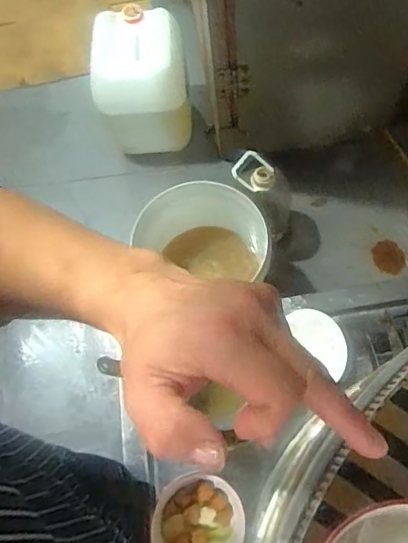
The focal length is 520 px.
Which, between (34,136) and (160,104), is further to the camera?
(34,136)

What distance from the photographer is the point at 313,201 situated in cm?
157.8

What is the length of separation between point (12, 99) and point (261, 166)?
0.993 m

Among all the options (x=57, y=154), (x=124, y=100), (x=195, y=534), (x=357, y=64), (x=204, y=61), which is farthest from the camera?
(x=204, y=61)

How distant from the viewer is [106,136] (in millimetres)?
1752

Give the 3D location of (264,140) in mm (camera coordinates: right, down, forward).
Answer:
(179, -392, 1504)

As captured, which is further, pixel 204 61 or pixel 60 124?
pixel 204 61

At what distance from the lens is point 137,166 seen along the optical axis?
1.731 m

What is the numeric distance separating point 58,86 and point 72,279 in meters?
1.699

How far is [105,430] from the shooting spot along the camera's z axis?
1467mm

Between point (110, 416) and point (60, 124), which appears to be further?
point (60, 124)

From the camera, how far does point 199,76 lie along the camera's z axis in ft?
6.969

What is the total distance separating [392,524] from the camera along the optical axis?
1.127ft

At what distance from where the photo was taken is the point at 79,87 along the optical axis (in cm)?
183.0

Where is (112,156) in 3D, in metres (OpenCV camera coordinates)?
(-0.299, -0.388, 1.747)

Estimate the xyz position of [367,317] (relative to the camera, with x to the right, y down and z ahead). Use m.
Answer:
(0.293, 0.080, 0.921)

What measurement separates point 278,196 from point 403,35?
59.6cm

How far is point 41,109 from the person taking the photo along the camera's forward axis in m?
1.796

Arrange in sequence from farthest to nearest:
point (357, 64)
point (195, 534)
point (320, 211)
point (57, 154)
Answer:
1. point (57, 154)
2. point (320, 211)
3. point (357, 64)
4. point (195, 534)

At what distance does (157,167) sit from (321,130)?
1.825ft

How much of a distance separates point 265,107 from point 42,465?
1.097m

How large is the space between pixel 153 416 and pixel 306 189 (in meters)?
1.395

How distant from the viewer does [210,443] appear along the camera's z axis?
0.252 metres
